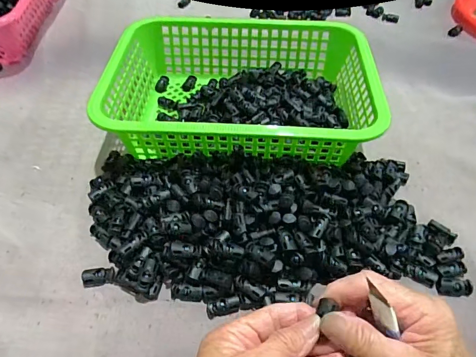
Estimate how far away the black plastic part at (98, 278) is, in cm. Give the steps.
Edge pixels: (81, 279), (114, 274)
Physical span ~ 3.0 cm
Apparent span = sqrt((114 - 81)**2 + (279 - 274)**2) = 33 px
Focal length ~ 380 px
Depth = focal length * physical span / apparent span = 380 * 3.0 / 33 = 34.5 cm
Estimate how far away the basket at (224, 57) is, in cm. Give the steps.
Edge pixels: (88, 100), (389, 108)
Physical span ~ 36.5 cm
Apparent span = sqrt((389 - 88)**2 + (108 - 100)**2) = 301 px
Depth = focal length * physical span / apparent span = 380 * 36.5 / 301 = 46.1 cm
